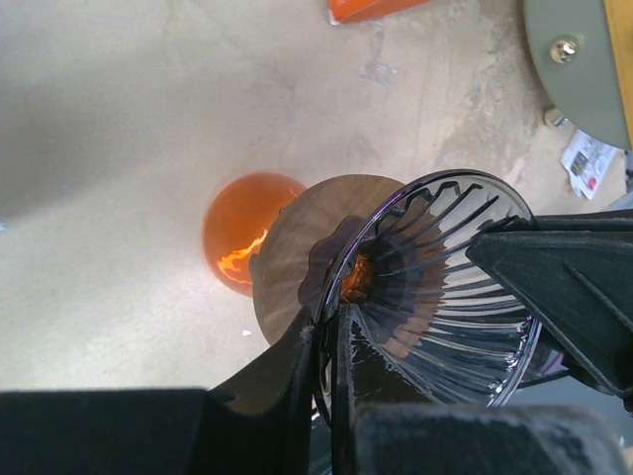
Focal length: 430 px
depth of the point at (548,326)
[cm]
Roughly 15.9 cm from the viewpoint.
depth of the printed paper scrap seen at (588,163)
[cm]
Roughly 47.9 cm from the viewpoint.
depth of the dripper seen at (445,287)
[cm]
Roughly 19.0 cm from the viewpoint.
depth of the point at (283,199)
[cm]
Roughly 31.9 cm from the viewpoint.
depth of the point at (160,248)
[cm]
Roughly 29.1 cm from the viewpoint.
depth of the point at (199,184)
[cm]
Roughly 29.4 cm from the viewpoint.
